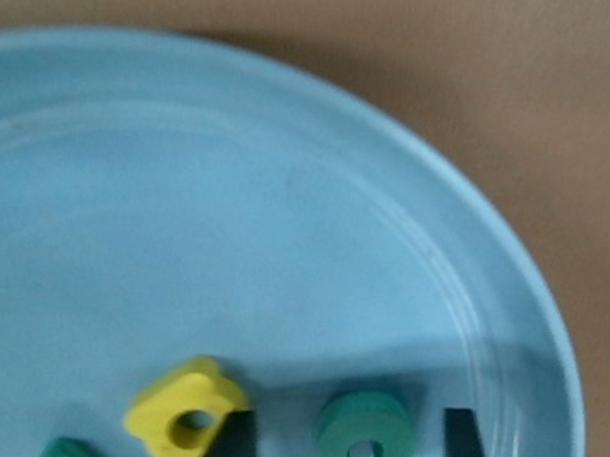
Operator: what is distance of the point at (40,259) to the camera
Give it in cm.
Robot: 15.8
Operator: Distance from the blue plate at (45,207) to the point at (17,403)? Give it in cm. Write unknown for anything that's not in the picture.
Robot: 5.1
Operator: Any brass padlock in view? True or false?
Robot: False
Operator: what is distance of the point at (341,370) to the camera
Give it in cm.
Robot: 16.4
